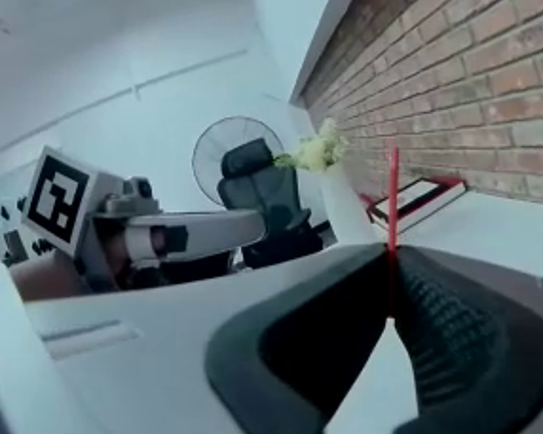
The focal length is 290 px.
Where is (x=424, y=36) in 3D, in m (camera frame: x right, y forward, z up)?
(0.347, 0.522, 0.425)

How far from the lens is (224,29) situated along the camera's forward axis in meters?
2.682

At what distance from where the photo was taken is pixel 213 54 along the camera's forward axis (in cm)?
275.1

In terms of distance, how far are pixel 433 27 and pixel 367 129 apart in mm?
804

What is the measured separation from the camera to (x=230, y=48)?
2730mm

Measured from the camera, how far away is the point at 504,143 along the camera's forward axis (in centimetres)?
44.5

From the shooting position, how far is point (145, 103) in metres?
2.905

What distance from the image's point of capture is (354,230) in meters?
0.677

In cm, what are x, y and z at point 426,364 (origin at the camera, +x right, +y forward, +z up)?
(4.9, 9.5, -5.7)

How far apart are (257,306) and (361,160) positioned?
1.638 meters

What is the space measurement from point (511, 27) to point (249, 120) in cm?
246.4

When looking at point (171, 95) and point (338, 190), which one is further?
point (171, 95)

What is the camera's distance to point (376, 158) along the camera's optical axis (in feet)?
4.310

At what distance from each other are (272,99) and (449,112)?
2471 millimetres

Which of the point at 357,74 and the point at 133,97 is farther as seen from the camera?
the point at 133,97

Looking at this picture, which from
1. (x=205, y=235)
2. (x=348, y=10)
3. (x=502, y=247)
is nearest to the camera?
(x=205, y=235)

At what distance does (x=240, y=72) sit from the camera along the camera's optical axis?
9.131ft

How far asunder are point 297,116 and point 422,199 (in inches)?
93.44

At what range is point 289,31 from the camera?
135.6 cm

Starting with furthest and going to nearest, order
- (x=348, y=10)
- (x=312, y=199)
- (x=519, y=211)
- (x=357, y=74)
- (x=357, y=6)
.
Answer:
1. (x=312, y=199)
2. (x=357, y=74)
3. (x=348, y=10)
4. (x=357, y=6)
5. (x=519, y=211)

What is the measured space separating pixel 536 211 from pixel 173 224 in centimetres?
60.7

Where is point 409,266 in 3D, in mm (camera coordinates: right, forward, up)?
(46, 97, -20)

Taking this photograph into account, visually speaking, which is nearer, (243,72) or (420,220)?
(420,220)
